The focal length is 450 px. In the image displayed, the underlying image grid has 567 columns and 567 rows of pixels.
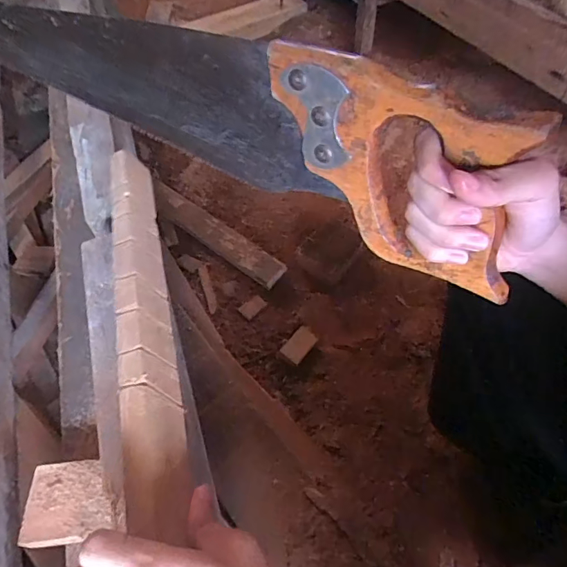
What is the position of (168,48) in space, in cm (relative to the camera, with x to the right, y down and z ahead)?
(-8.4, -17.3, 31.8)

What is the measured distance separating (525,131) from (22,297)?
904 millimetres

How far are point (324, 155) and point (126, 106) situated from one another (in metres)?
0.183

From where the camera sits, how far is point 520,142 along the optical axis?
0.755 feet

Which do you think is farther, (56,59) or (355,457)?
(355,457)

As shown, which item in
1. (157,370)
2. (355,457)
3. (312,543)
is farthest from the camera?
(355,457)

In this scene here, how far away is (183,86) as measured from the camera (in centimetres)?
33.0

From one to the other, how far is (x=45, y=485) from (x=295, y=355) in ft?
1.513

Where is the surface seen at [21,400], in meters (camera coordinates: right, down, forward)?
(-0.406, 0.177, 0.731)

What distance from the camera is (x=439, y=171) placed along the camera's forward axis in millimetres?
253

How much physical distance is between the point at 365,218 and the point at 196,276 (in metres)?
0.651

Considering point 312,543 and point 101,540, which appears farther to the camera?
point 312,543

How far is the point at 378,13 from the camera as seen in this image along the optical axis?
1.147m

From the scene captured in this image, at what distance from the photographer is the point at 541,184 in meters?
0.238

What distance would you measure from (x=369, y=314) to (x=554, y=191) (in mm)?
598

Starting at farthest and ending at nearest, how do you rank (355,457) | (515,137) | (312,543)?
1. (355,457)
2. (312,543)
3. (515,137)

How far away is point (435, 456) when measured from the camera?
708 millimetres

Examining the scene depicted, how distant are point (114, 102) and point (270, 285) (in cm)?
53.9

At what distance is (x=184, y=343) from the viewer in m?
0.777

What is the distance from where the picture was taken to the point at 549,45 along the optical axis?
2.419ft

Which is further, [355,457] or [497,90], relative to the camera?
[497,90]

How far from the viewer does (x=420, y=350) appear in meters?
0.788

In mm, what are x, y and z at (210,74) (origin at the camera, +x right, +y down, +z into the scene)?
(-52, -150, 311)
